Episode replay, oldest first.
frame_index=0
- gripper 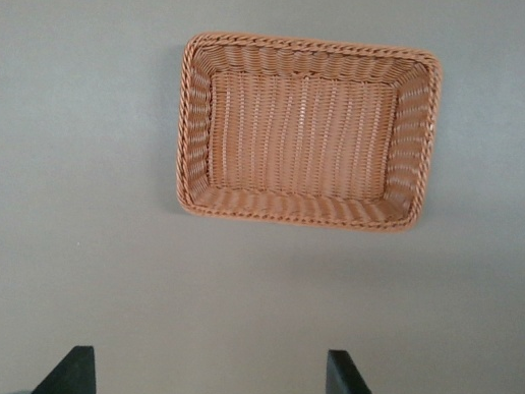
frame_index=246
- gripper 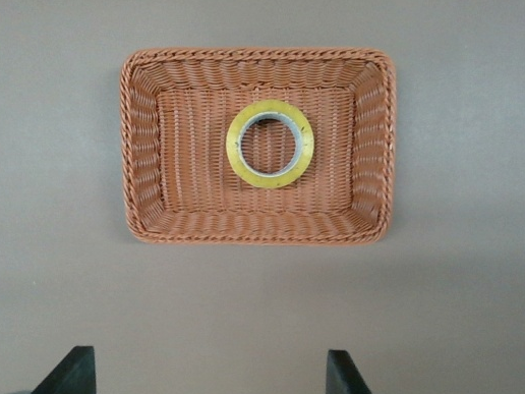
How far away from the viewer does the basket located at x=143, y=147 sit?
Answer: 52.9 cm.
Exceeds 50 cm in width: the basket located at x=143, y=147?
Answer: No.
